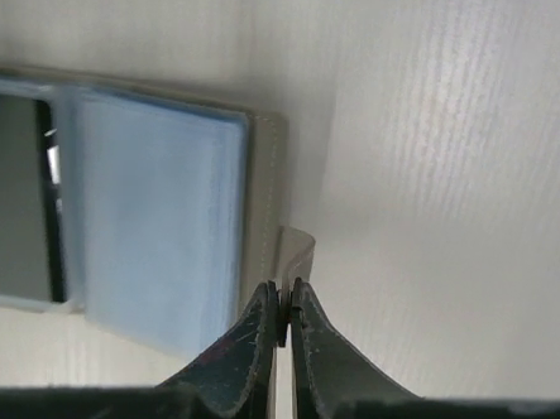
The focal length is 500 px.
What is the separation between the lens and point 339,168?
0.619 feet

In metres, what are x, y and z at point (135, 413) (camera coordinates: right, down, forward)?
(-0.010, 0.014, 0.033)

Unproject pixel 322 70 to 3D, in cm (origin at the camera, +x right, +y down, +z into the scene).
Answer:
(1.5, -4.9, 17.5)

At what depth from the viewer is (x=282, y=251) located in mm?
202

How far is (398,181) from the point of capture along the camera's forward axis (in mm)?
188

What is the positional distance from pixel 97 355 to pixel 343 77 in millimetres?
168

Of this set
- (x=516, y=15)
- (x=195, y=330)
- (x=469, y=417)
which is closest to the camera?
(x=469, y=417)

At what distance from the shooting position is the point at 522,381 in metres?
0.220

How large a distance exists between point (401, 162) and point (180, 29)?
3.64 inches

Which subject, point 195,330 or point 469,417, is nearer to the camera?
point 469,417

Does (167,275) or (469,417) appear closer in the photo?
(469,417)

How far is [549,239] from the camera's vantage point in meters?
0.192

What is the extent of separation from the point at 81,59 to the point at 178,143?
0.047 meters

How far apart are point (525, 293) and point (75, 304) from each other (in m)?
0.192

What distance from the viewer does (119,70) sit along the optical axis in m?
0.182

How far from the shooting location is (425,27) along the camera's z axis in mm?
167

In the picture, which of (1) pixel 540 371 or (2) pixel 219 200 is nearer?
(2) pixel 219 200

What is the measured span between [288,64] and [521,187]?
0.099 meters

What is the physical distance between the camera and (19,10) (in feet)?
0.579

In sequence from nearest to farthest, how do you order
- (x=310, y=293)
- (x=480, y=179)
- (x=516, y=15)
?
(x=310, y=293), (x=516, y=15), (x=480, y=179)

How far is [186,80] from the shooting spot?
0.181 metres

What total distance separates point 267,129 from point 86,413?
0.159m

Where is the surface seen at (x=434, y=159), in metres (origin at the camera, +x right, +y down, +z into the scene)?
(0.058, -0.019, 0.184)
